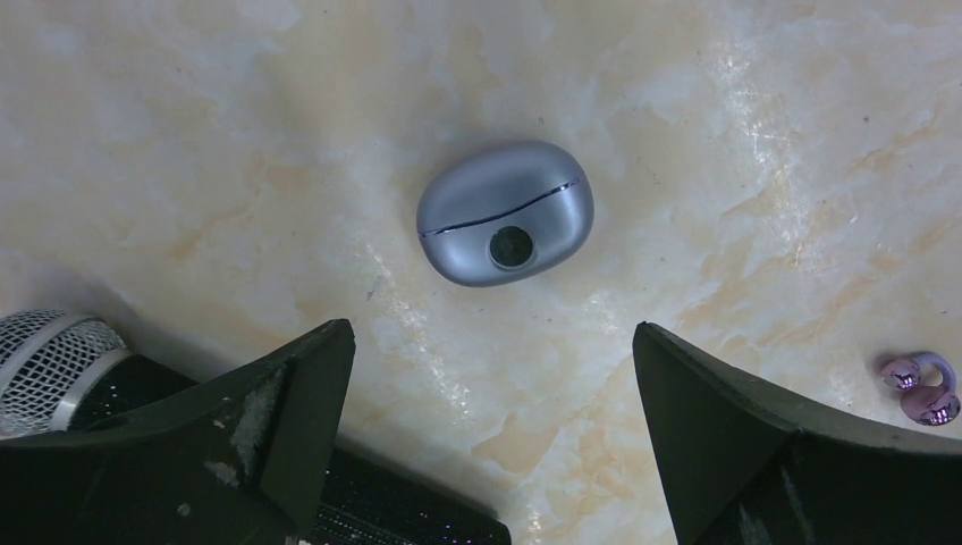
Is the grey case small enough across to fit a 4 centimeters opening? no
How far do you reckon the grey case located at [506, 209] is from the pale purple earbud located at [930, 402] in cm? No need to be exact. 19 centimeters
